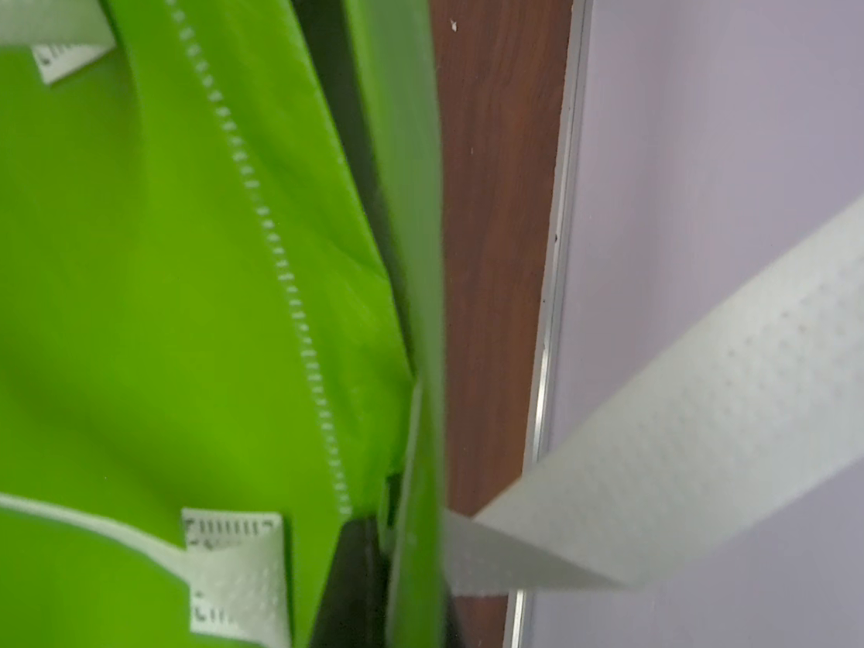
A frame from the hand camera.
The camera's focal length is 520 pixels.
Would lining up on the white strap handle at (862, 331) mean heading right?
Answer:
yes
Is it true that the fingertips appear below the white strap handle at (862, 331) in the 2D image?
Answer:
yes
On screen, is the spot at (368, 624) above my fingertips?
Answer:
no
